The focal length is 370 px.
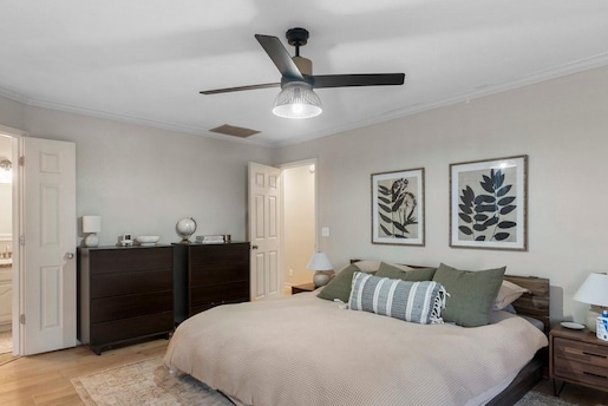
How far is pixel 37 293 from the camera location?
11.4 ft

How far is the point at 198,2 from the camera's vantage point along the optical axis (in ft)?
6.81

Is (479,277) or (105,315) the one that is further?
(105,315)

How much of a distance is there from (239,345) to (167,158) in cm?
300

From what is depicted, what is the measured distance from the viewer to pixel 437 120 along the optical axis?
3.81m

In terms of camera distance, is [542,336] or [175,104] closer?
[542,336]

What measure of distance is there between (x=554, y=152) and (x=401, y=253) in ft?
5.46

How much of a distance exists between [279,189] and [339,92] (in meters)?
2.38

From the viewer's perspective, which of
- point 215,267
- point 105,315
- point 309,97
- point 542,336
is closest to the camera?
point 309,97

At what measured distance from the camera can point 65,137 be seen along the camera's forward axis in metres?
3.81

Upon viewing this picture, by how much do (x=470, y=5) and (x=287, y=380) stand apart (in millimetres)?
2298

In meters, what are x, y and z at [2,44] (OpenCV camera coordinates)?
(-2.06, -1.08, 2.53)

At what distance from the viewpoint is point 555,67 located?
299cm

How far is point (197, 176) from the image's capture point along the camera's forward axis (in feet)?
16.0

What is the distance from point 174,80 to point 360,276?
2.34 meters

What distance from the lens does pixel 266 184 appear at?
5.35m

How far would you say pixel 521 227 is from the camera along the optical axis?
3.18 metres

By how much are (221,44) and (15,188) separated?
258 cm

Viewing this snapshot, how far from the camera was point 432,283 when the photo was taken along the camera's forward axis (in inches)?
111

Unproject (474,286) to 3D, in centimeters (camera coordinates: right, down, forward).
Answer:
(130, 64, 281)

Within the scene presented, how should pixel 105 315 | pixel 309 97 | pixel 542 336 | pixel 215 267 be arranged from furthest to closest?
pixel 215 267 → pixel 105 315 → pixel 542 336 → pixel 309 97

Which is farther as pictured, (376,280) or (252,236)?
(252,236)

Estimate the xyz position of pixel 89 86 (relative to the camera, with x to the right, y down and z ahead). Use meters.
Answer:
(-1.92, -1.03, 3.30)
